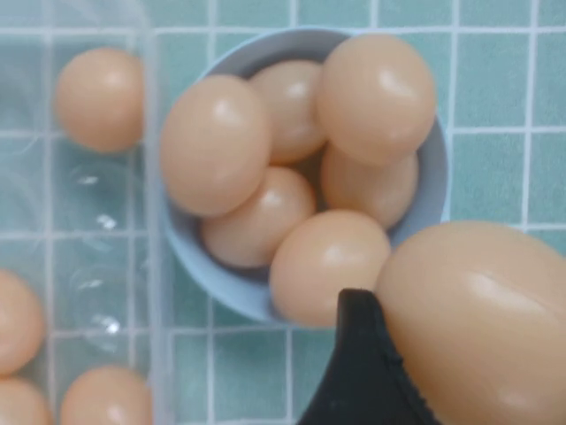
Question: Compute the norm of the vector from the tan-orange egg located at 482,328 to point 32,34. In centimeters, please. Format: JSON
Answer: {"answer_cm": 25.8}

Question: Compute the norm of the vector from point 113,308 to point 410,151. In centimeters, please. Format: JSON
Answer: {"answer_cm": 16.7}

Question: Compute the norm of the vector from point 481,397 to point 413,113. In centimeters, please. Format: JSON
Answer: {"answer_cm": 11.7}

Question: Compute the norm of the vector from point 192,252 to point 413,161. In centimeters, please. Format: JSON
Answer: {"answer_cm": 10.7}

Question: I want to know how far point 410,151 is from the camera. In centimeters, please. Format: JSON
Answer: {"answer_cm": 20.7}

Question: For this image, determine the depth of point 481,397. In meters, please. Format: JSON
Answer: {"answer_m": 0.103}

